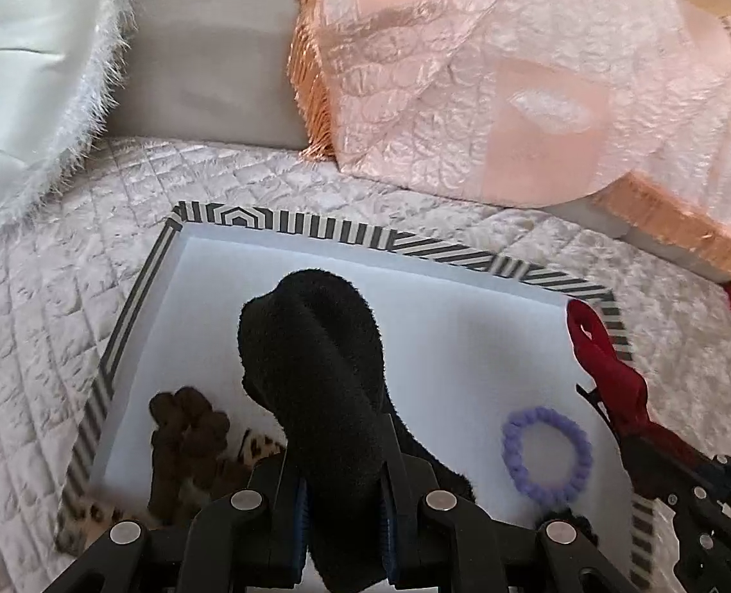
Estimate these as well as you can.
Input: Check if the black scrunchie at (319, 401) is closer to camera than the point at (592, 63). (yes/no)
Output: Yes.
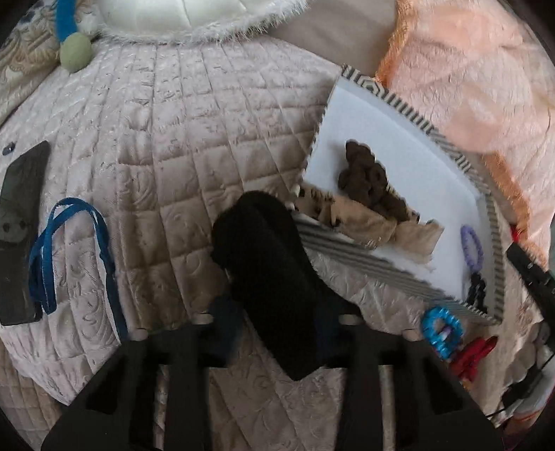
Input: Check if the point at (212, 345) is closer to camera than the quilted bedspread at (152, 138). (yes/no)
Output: Yes.
